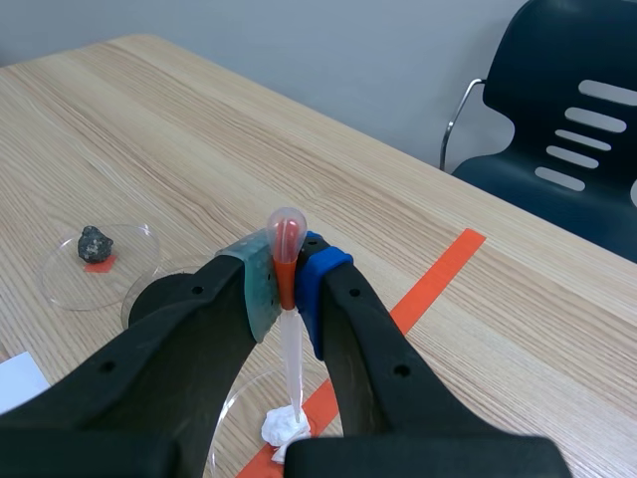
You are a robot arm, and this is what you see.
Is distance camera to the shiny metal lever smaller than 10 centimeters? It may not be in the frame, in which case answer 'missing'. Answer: missing
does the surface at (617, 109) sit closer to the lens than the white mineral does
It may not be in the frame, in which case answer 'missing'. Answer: No
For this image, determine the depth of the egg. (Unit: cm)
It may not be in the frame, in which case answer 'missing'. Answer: missing
